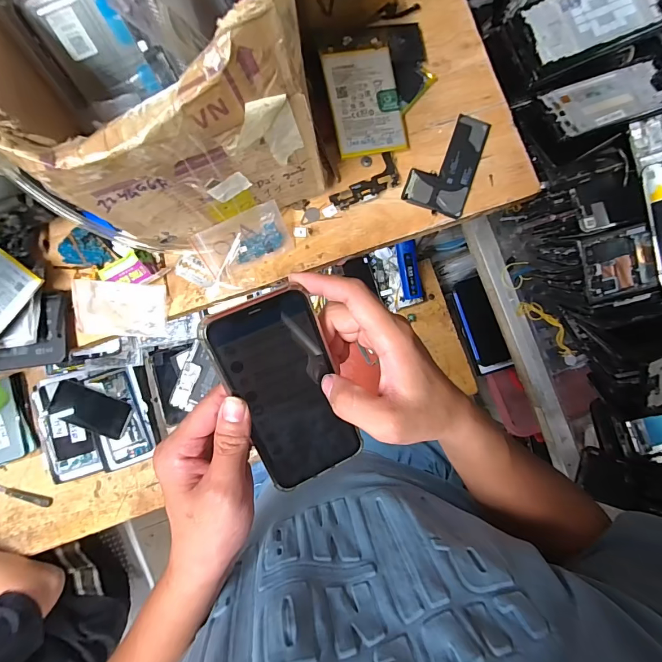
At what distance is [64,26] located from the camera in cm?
26.0

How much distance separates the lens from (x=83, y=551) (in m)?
0.861

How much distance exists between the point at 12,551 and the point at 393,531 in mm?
810

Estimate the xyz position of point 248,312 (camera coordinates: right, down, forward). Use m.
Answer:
(-0.054, -0.012, 0.256)

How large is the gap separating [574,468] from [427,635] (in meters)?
0.384

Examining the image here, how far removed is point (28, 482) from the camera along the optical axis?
2.434ft

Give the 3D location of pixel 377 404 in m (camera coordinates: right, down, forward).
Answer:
(0.031, 0.048, 0.244)

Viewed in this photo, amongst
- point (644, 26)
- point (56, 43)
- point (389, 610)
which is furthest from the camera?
point (644, 26)

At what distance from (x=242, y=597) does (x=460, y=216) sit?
36.4 centimetres

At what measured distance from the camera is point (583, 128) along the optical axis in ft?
1.351

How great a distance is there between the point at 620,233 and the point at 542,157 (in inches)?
5.04

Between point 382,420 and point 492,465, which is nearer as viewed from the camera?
point 382,420

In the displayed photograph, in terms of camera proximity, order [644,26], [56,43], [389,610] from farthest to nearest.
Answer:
1. [644,26]
2. [56,43]
3. [389,610]

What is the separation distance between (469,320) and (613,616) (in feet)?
1.876

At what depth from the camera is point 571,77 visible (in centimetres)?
42.3

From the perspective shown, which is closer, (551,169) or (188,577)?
(188,577)

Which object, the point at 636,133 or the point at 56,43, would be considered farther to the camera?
the point at 636,133

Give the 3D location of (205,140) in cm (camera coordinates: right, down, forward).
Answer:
(-7.5, -11.4, 23.4)

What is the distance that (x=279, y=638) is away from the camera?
226 mm

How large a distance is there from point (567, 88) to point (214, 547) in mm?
579

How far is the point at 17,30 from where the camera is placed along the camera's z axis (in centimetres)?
25.5

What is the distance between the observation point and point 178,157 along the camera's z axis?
0.240 metres

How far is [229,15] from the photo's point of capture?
0.597ft
